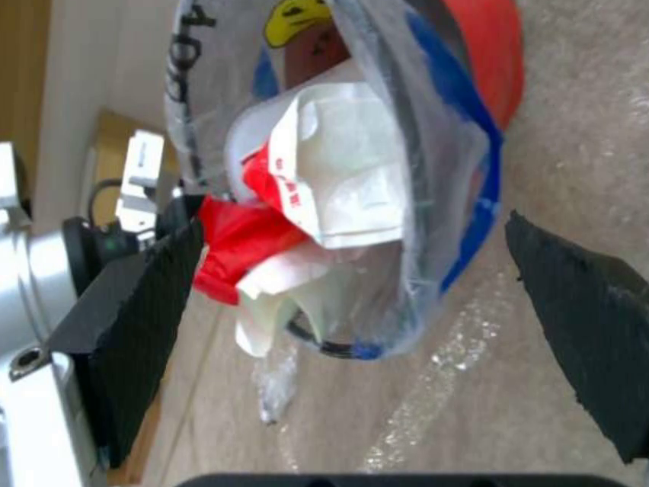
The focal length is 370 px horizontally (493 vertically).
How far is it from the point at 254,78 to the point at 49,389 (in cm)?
26.2

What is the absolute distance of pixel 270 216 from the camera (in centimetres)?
26.3

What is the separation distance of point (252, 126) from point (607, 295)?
0.241 m

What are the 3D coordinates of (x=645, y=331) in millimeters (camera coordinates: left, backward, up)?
(-64, -75, -13)

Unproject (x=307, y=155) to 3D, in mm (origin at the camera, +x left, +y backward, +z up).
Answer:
(10, -217, 39)

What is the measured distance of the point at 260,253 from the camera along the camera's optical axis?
0.844 ft

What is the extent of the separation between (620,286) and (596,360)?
0.047 ft

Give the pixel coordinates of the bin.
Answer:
(486, 43)

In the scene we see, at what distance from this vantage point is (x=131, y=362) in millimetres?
93

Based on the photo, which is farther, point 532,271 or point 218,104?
point 218,104

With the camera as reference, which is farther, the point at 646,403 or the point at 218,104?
the point at 218,104

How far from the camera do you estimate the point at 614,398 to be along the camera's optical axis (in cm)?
8.3

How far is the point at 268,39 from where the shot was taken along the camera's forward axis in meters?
0.292

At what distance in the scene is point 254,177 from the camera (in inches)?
9.61

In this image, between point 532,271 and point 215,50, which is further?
point 215,50

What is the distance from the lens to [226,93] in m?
0.297

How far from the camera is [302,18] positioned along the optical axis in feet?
0.953
